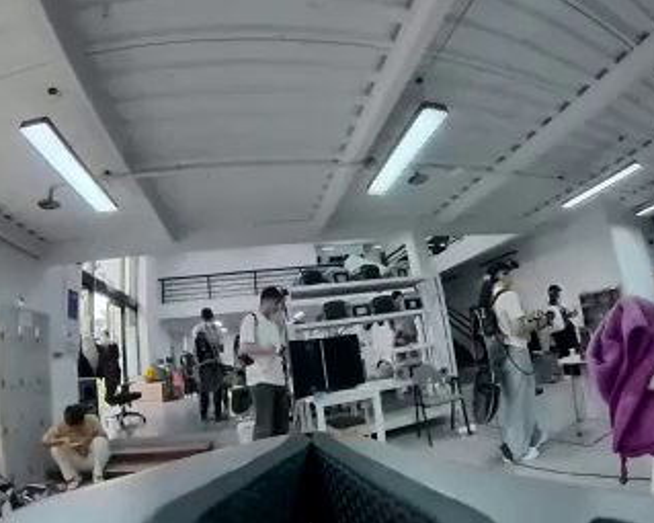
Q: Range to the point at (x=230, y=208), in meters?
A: About 3.627 m.
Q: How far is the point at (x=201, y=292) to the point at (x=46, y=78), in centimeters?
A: About 398.2 cm.
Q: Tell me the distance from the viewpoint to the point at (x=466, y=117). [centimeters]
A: About 261.2 cm.
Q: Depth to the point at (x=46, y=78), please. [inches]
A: About 54.2 in.
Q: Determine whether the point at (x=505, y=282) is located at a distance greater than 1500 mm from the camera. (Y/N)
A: Y.
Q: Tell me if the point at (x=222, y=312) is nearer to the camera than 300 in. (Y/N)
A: Y.
